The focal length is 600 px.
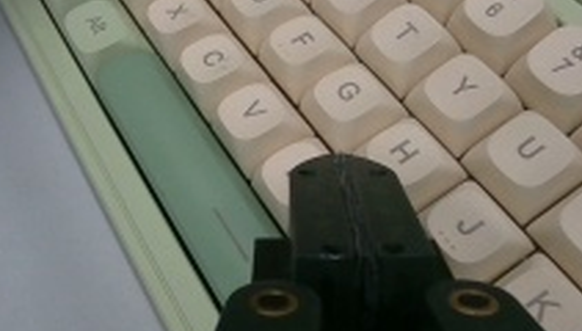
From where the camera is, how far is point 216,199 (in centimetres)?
12.3

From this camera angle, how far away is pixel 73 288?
0.15 meters

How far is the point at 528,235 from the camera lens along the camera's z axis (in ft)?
0.38

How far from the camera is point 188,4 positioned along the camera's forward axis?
15.2 cm

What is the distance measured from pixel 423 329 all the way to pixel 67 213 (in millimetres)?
120

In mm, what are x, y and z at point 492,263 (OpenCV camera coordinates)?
(36, 18, 109)

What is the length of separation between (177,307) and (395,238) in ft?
0.19

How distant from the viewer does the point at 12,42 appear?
196 millimetres

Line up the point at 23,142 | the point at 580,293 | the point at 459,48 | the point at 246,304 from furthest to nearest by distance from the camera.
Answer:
the point at 23,142 > the point at 459,48 > the point at 580,293 > the point at 246,304

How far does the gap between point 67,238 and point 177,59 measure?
0.06m

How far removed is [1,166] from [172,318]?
8.7cm

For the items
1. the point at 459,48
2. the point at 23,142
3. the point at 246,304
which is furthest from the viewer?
the point at 23,142

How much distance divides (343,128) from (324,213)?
0.05 m

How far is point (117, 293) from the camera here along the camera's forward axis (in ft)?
0.48

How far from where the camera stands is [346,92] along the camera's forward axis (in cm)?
13.0

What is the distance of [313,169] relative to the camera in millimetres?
104

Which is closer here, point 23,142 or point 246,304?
point 246,304

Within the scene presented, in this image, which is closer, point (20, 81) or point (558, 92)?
point (558, 92)

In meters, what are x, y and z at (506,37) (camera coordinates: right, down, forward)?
(0.045, -0.027, 0.125)

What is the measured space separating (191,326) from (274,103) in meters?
0.05

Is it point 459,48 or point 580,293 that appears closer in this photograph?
point 580,293

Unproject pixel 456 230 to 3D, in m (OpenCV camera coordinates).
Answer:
(0.031, 0.012, 0.112)

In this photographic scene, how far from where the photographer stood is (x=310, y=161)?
4.66 inches
